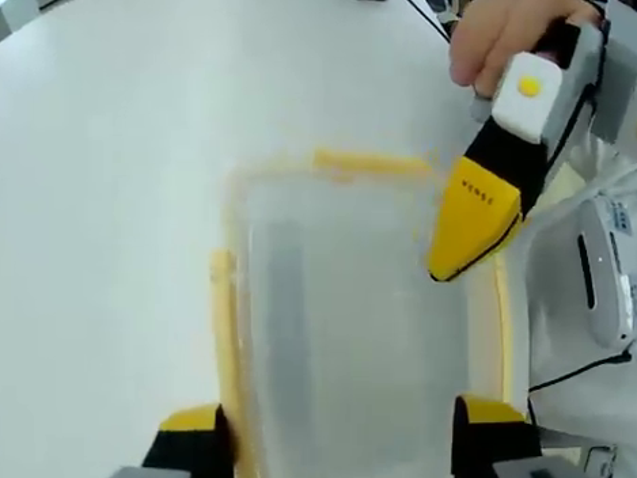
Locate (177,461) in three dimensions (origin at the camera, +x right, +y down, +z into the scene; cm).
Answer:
(-4.3, 6.2, 5.7)

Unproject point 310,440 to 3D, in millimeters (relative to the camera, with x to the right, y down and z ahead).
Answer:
(-8, 136, 160)

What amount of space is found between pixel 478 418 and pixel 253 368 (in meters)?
0.140

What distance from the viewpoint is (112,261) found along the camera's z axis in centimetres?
16.7

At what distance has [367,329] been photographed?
0.190 metres

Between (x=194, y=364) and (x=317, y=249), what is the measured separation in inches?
4.53

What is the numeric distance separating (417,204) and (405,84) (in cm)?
14.9

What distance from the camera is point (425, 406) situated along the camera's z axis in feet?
0.594

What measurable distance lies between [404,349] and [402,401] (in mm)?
40

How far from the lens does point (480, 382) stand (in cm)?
19.5

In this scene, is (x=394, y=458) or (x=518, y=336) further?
(x=518, y=336)

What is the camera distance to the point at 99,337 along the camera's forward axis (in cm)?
15.0

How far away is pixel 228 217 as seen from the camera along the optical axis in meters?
0.194

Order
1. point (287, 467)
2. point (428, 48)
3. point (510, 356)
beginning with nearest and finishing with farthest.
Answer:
point (287, 467)
point (510, 356)
point (428, 48)

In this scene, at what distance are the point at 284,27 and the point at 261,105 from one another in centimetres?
13.8

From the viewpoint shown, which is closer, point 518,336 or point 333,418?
point 333,418

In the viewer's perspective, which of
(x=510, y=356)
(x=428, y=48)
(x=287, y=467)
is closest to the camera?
(x=287, y=467)

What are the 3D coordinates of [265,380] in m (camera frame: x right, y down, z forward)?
(-0.036, 0.091, 0.167)

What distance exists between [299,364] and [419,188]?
0.561ft

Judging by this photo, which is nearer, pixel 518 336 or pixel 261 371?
pixel 261 371

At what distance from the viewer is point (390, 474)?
0.160 meters

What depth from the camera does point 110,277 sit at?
0.539 feet

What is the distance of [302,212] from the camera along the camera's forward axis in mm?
205
